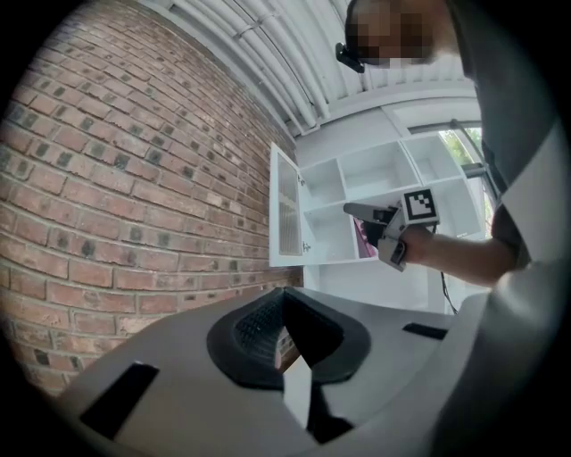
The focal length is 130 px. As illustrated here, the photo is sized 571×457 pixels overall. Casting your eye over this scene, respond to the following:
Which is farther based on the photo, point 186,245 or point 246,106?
point 246,106

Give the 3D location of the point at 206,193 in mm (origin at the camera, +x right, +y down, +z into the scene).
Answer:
(-279, -116, 436)

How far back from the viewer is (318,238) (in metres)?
0.932

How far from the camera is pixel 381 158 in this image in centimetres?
73.5

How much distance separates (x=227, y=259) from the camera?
0.472 metres

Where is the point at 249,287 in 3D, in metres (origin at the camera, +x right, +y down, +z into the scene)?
(-0.151, 0.266, 0.535)

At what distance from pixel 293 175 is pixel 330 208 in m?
0.305

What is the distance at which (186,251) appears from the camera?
0.347m

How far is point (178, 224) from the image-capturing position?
340mm

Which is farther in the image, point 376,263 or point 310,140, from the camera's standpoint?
point 310,140

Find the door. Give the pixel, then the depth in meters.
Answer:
(285, 214), 0.653 meters

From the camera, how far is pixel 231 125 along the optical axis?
0.575 metres

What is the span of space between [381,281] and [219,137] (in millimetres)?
1164

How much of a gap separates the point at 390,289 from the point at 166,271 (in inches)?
41.58

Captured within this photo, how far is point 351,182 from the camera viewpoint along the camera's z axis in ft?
3.053

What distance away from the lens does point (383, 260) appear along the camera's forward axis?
233mm

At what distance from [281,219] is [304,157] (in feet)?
3.364

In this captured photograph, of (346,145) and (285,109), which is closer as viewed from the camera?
(285,109)
